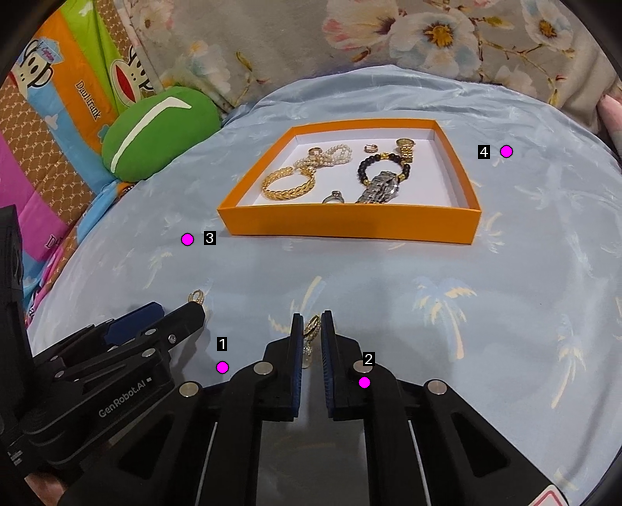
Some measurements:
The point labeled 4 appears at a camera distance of 22.2 centimeters.
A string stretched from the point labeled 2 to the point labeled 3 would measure 23.1 centimeters.
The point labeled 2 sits 7.1 centimeters from the camera.
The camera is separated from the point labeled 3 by 23.5 centimeters.
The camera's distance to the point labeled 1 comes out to 13.3 centimeters.
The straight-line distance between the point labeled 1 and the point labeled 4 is 39.7 centimeters.
